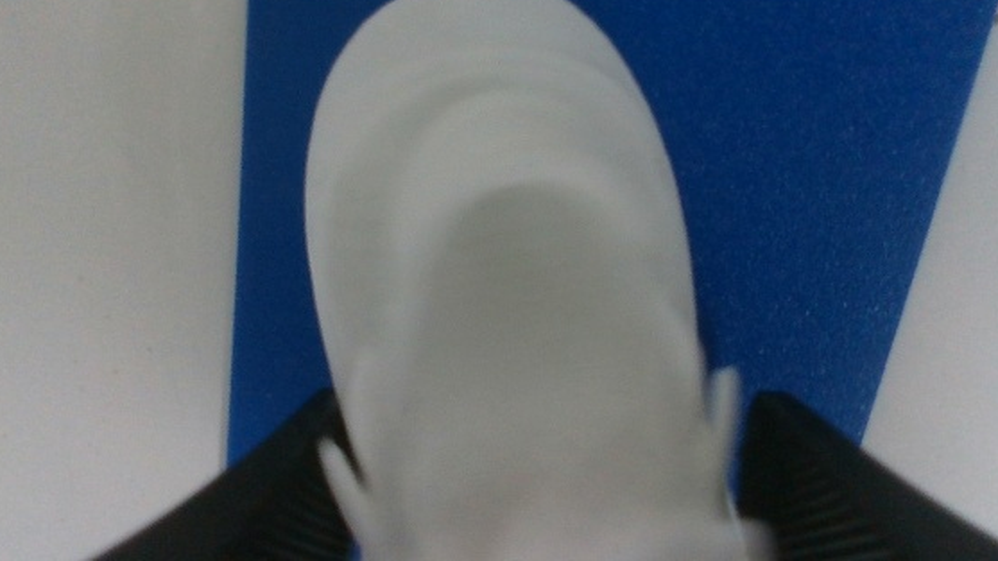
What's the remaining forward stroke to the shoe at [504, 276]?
About 1.3 centimeters along the axis.

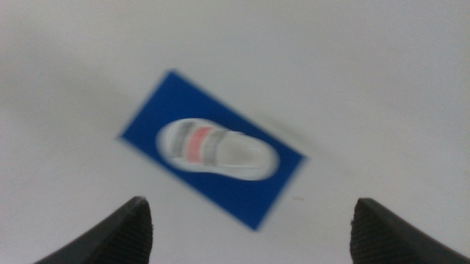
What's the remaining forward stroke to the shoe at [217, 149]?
About 22.8 centimeters along the axis.

